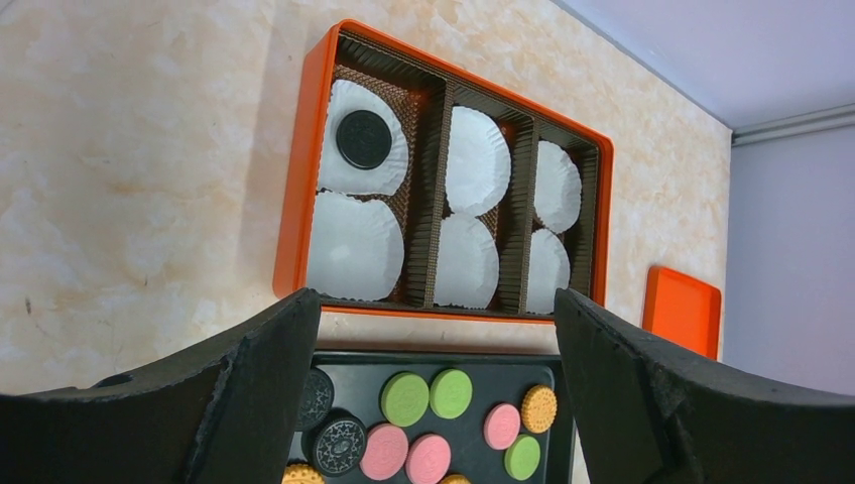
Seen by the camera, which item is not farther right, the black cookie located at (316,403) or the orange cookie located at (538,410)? the black cookie
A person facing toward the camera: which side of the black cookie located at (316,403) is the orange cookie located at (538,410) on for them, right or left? left
